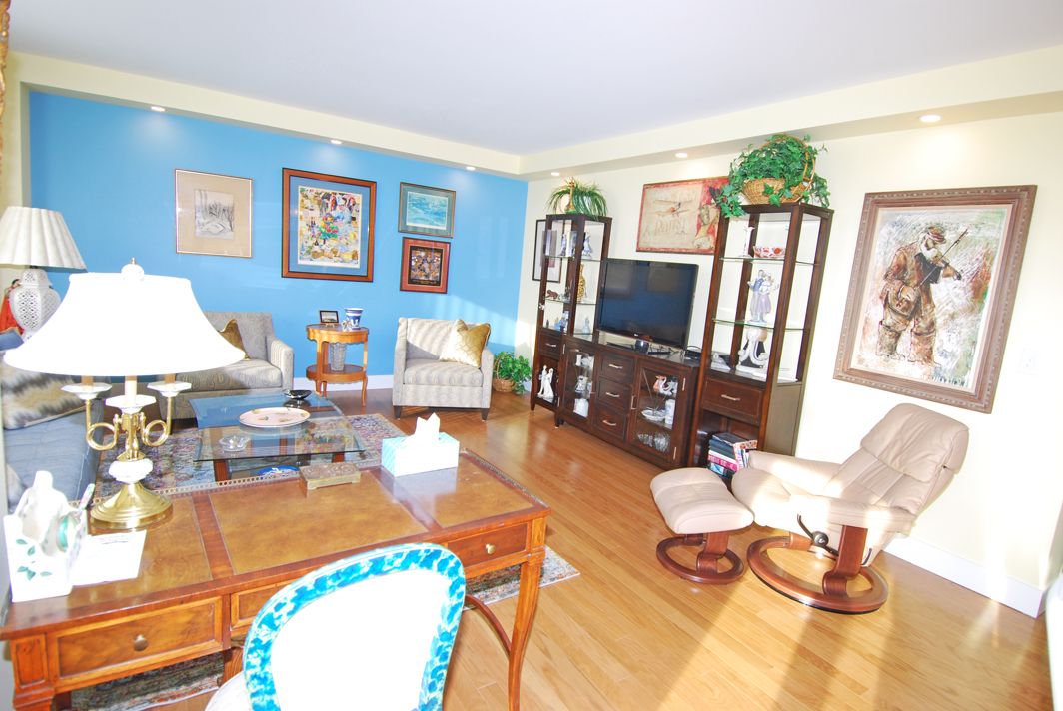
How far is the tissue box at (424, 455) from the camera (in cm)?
177.7
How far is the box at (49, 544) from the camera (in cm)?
105.9
